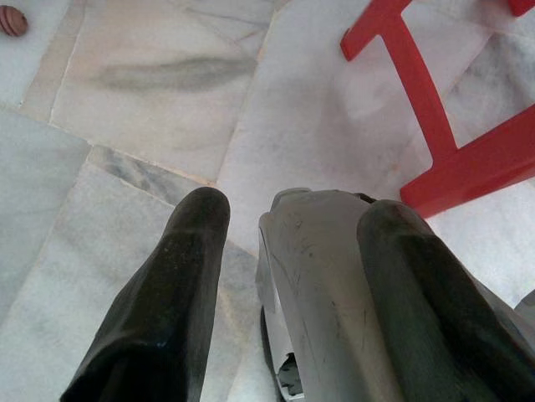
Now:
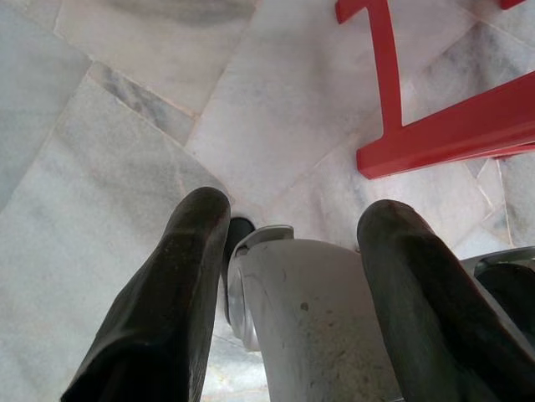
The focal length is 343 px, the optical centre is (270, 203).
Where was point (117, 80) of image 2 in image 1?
[120, 161]
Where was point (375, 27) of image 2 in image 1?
[395, 50]
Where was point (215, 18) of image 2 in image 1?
[216, 79]
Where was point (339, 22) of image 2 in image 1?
[348, 59]
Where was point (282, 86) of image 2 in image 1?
[301, 135]
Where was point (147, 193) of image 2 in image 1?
hidden
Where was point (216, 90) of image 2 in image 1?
[228, 152]
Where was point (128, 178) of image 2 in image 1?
hidden
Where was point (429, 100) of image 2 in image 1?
[465, 120]
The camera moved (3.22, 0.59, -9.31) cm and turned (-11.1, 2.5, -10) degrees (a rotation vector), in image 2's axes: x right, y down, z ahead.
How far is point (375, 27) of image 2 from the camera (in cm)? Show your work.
In image 1: (395, 50)
Lens distortion: small
With the camera's turn undone = (395, 50) rotated by (11.1, -2.5, 10) degrees = (424, -8)
Shift in x = 424 − 375 = 49 px
Pixels from centre = 424 − 270 = 154 px
Depth = (focal length × move right − pixels from centre × move ahead) ÷ shift = (343 × 3.22 − 154 × (-9.31)) ÷ 49 = (1104.46 − (-1433.74)) ÷ 49 = 2538.2 ÷ 49 = 51.8 cm
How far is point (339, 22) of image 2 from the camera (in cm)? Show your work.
In image 1: (348, 59)
Lens distortion: small
With the camera's turn undone = (348, 59) rotated by (11.1, -2.5, 10) degrees = (372, -8)
Shift in x = 372 − 339 = 33 px
Pixels from centre = 372 − 270 = 102 px
Depth = (focal length × move right − pixels from centre × move ahead) ÷ shift = (343 × 3.22 − 102 × (-9.31)) ÷ 33 = (1104.46 − (-949.62)) ÷ 33 = 2054.08 ÷ 33 = 62.2 cm
